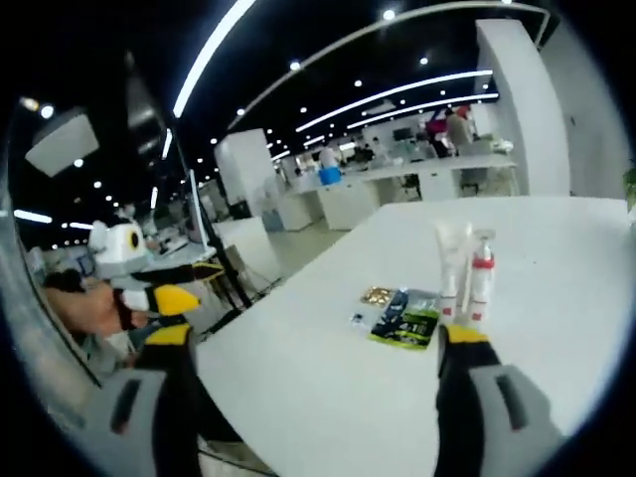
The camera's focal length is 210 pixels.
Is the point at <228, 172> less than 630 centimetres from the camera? yes
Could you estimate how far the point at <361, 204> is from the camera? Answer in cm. 275.5
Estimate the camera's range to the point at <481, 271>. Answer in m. 0.225
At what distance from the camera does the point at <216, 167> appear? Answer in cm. 473.9
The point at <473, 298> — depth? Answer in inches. 8.9
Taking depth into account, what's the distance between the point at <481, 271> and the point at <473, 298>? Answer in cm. 4.0
